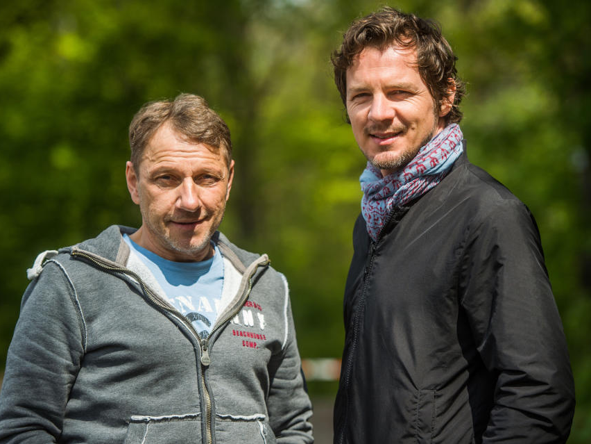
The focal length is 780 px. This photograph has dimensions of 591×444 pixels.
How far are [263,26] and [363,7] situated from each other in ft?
15.5

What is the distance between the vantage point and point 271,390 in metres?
3.03

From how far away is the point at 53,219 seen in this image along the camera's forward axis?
17.2 m

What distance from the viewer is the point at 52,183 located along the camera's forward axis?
53.0 ft

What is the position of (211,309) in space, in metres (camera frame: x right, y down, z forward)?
(-0.31, 0.32, 2.88)

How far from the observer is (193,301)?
287 centimetres

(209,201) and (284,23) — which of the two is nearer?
(209,201)

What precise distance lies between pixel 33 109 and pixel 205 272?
14.5 metres

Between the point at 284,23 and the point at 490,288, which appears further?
the point at 284,23

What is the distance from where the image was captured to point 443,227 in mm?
2596

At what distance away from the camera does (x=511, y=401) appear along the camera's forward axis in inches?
91.7

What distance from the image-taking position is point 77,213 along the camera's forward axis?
52.4 feet

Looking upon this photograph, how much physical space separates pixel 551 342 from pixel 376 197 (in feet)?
2.77

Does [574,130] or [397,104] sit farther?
[574,130]

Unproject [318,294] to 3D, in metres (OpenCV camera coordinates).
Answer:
(0.67, 2.18, 23.22)

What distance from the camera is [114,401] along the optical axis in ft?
8.48

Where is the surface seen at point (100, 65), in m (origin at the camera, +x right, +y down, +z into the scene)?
(-3.87, -3.09, 15.36)

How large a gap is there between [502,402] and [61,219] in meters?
15.8

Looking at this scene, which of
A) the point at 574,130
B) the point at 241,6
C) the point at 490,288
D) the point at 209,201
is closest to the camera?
the point at 490,288

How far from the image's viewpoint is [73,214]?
1614 cm

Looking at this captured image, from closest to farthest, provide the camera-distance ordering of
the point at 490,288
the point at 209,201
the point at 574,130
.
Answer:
the point at 490,288 → the point at 209,201 → the point at 574,130

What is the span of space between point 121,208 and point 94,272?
13.3m

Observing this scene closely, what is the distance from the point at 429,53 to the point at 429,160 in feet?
1.35
